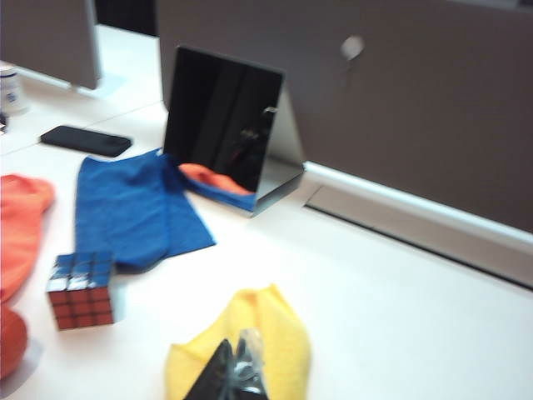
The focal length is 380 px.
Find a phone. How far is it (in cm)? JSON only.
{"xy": [80, 139], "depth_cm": 75.2}
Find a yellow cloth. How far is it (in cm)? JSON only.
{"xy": [261, 308], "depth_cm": 38.0}
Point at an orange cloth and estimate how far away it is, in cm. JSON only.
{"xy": [198, 172], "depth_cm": 63.8}
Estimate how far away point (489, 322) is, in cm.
47.4
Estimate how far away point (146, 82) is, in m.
1.137
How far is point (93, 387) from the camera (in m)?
0.351
